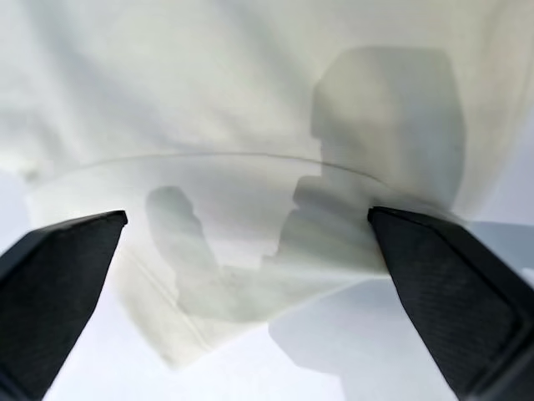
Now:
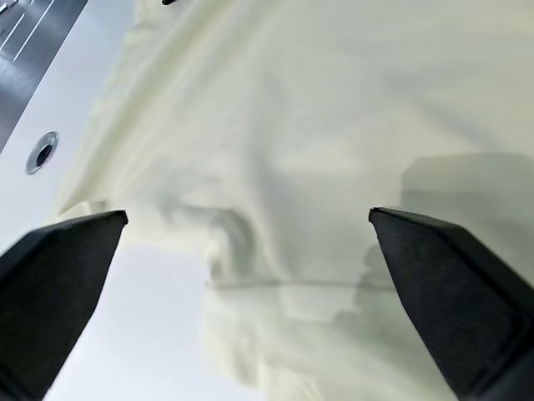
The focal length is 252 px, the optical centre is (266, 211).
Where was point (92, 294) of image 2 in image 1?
on the gripper
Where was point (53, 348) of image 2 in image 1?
on the gripper
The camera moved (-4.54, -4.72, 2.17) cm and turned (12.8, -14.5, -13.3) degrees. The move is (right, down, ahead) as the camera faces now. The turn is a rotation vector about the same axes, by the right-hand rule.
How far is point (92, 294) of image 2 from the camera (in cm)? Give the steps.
Match in image 1: it moves with the camera, so can't triangulate
Depth ≈ 8.0 cm
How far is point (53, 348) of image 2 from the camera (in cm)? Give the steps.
Match in image 1: it moves with the camera, so can't triangulate
Depth ≈ 6.3 cm
